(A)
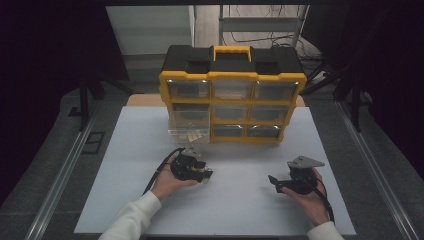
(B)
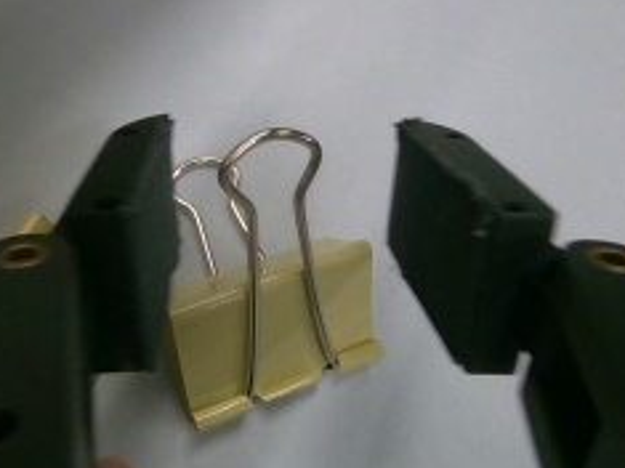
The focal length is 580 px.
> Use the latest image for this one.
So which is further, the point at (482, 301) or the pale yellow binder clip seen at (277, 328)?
the pale yellow binder clip seen at (277, 328)
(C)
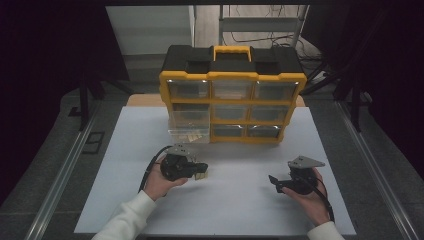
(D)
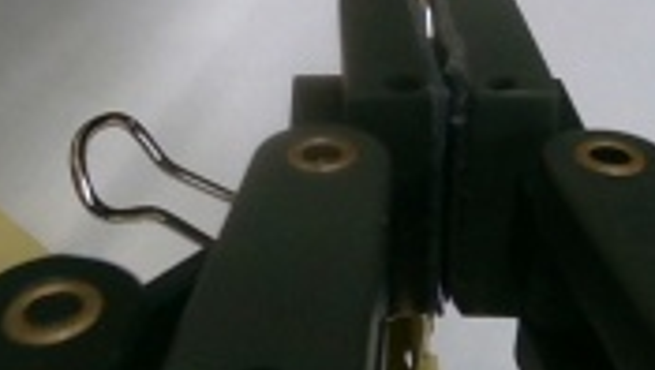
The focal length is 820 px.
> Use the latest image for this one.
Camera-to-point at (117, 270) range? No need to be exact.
about 69 millimeters
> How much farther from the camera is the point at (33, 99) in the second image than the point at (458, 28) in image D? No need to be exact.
22 millimeters
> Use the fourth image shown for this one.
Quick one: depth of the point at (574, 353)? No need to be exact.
about 81 millimeters
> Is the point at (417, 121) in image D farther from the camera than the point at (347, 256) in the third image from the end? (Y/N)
N
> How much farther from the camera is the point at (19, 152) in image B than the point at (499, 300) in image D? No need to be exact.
23 millimeters
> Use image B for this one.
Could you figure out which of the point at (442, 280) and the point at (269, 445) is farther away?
the point at (269, 445)
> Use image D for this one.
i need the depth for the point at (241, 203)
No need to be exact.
about 75 millimeters
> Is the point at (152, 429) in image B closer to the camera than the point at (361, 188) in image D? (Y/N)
N
